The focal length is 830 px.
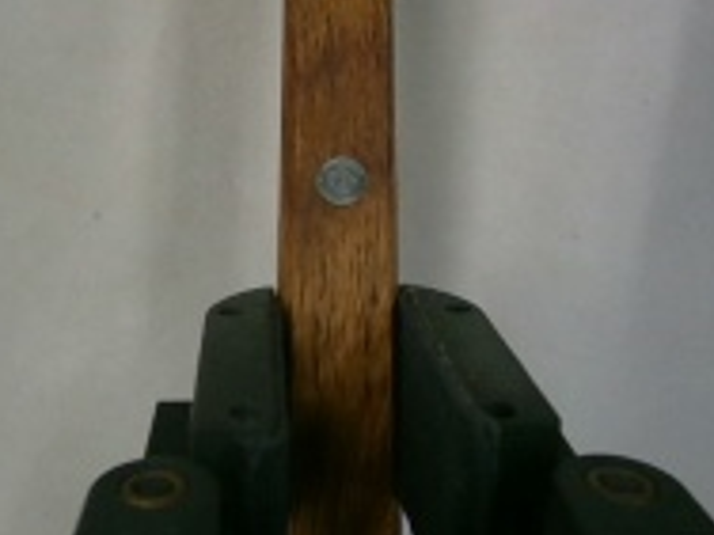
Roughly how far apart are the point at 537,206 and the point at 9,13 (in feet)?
0.34

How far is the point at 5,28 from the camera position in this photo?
152 mm

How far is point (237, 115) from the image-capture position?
0.493 feet

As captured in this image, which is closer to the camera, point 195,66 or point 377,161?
point 377,161

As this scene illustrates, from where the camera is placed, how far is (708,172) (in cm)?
15.0

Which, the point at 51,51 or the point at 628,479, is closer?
the point at 628,479

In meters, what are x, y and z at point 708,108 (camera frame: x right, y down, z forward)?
(0.060, -0.027, 0.151)

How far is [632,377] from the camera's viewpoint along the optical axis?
147 millimetres

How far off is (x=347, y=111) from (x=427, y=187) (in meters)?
0.06

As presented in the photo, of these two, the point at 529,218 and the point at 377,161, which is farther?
the point at 529,218

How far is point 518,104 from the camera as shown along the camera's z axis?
15.1 centimetres

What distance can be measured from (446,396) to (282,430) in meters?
0.02

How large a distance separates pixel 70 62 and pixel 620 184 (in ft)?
0.34

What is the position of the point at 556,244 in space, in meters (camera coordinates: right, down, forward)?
(0.034, -0.004, 0.149)

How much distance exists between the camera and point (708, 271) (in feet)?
0.49

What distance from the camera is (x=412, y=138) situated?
0.15 meters

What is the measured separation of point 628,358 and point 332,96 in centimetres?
8.4

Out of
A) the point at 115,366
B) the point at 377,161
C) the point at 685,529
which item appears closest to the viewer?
the point at 685,529

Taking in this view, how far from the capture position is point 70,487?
145mm

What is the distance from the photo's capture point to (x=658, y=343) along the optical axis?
148 mm

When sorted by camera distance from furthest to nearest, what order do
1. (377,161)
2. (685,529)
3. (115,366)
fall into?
(115,366) > (377,161) > (685,529)

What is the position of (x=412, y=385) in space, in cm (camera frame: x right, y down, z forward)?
(0.5, 1.2, 8.4)
